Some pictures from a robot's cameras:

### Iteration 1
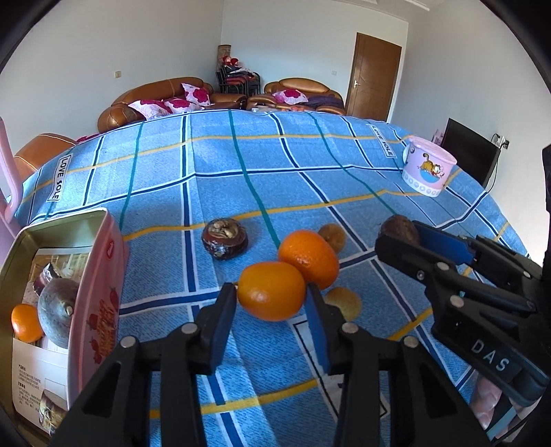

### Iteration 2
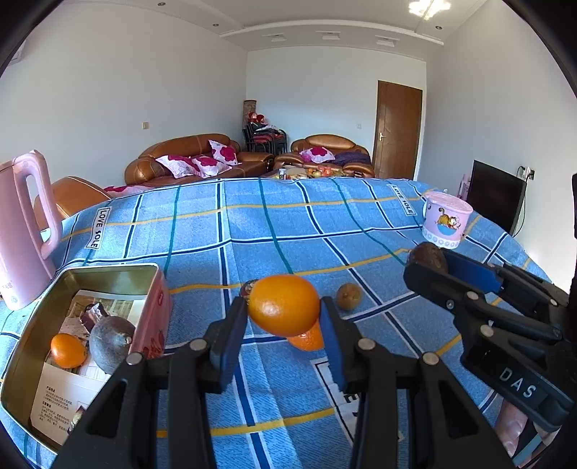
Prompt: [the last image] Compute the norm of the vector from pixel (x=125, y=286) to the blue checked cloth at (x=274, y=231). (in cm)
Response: ~22.1 centimetres

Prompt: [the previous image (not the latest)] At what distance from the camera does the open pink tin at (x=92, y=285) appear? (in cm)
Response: The depth is 9.7 centimetres.

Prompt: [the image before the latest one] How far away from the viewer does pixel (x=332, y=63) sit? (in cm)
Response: Maybe 280.6 centimetres.

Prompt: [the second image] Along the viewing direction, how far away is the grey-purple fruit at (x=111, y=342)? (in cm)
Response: I'd say 11.1 centimetres.

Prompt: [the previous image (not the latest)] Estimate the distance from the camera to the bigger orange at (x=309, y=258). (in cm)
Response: I'd estimate 12.5 centimetres.

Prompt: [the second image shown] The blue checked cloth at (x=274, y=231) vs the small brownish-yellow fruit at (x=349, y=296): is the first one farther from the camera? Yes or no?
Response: yes

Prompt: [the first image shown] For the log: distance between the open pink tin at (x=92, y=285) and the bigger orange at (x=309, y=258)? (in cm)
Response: 14.1 centimetres or so.

